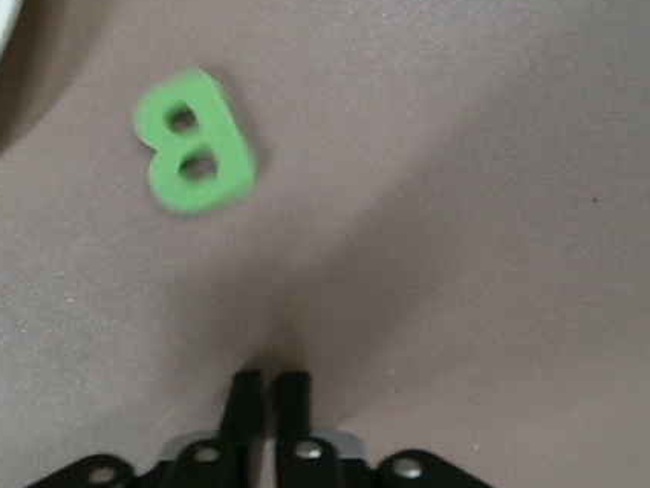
Input: To grasp the green letter at (184,120), what opening width is needed? Use mm.
Output: 23
Input: How long does the green letter at (184,120) measure from end to end? Use mm.
Output: 33
